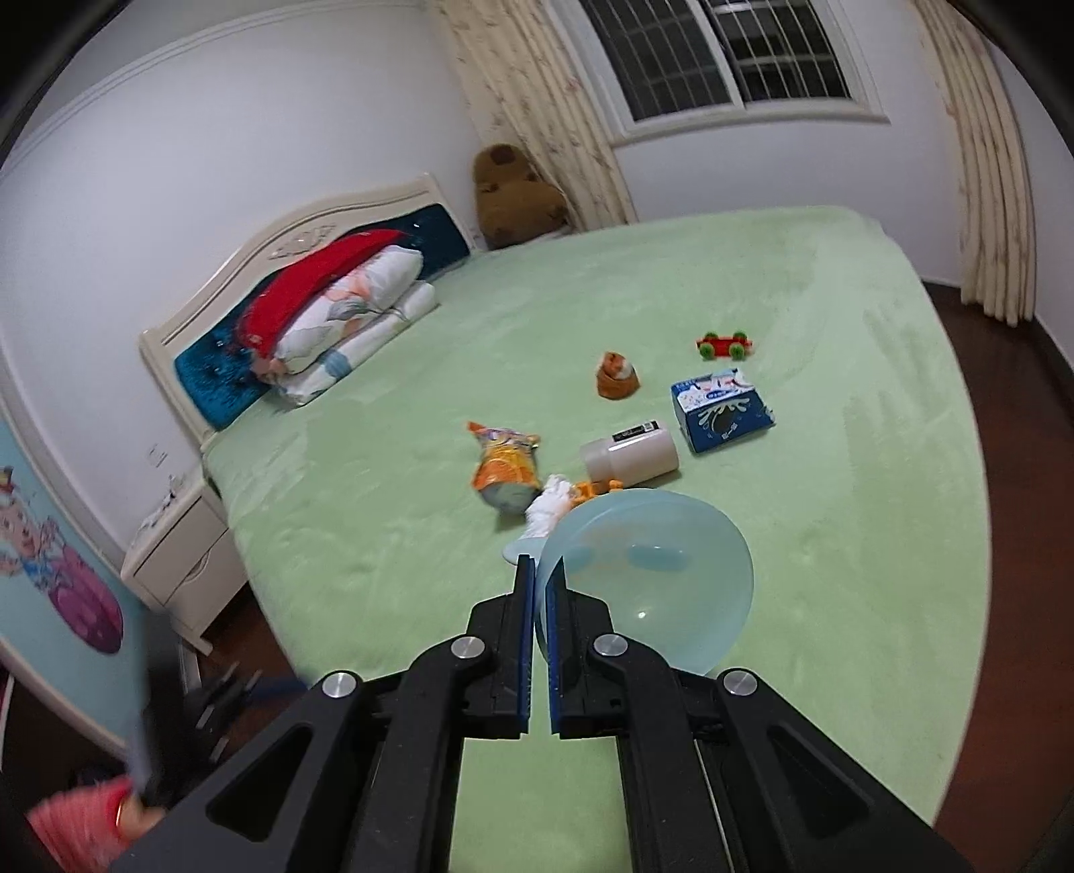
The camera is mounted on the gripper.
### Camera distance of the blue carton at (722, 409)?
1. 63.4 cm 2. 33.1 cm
2

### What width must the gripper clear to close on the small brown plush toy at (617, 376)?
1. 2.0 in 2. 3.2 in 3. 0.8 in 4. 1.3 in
1

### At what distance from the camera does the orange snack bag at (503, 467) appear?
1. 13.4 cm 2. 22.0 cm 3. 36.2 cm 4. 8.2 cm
3

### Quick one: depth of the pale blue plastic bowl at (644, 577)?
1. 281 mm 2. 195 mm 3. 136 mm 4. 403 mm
3

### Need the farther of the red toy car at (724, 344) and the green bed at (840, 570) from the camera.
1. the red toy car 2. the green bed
1

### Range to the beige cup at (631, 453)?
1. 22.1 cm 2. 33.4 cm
2

